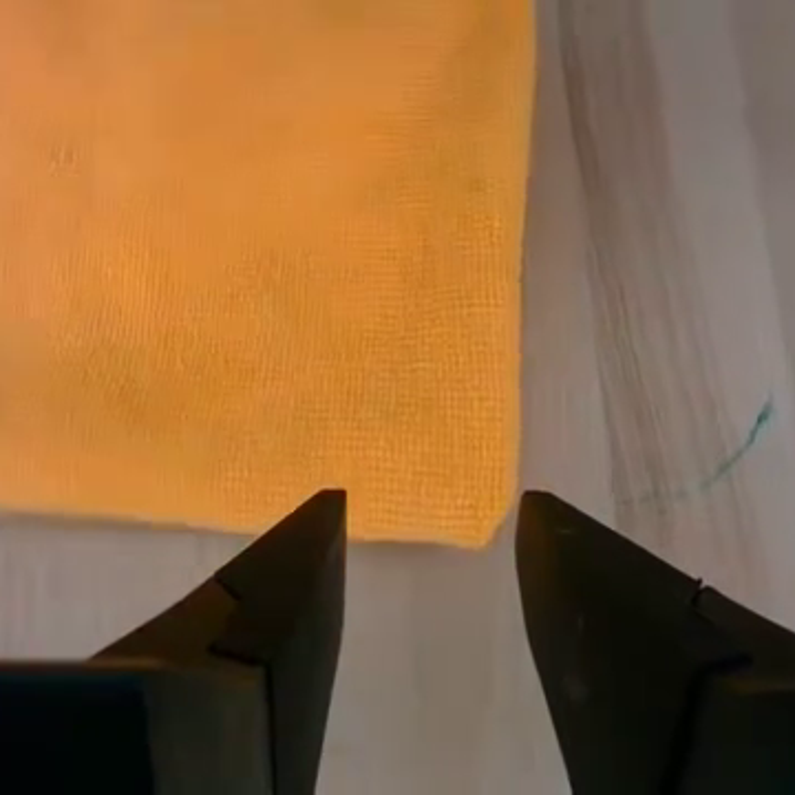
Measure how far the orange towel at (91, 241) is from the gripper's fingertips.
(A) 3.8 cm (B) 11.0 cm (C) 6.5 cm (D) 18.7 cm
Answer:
(B)
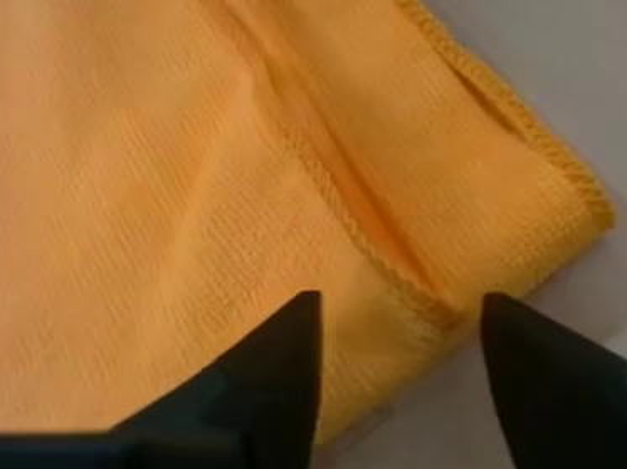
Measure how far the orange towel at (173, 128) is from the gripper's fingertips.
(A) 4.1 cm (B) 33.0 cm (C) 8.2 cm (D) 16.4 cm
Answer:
(C)
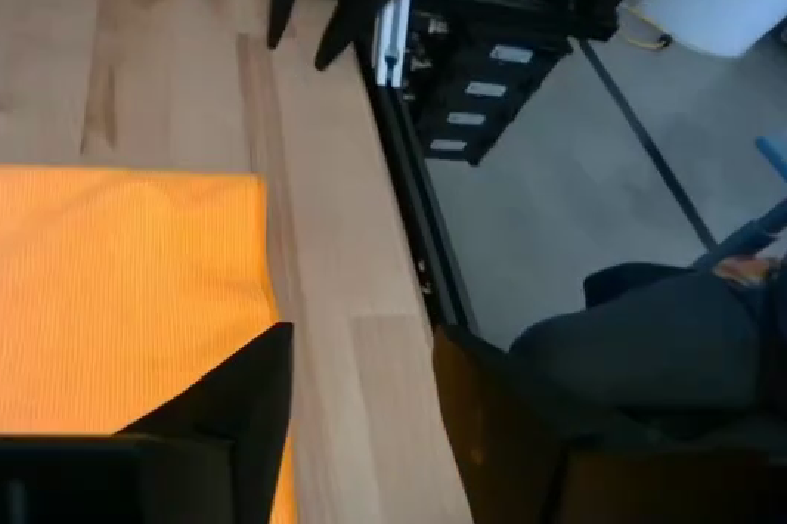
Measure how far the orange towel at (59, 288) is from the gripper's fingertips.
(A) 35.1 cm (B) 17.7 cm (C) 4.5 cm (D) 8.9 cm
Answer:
(B)
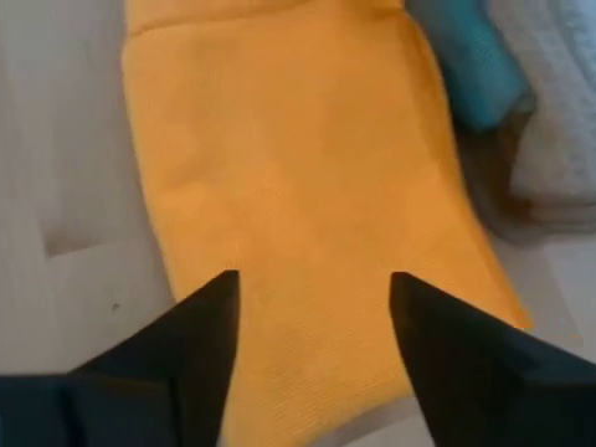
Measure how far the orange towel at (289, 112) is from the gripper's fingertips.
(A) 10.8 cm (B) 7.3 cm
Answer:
(A)
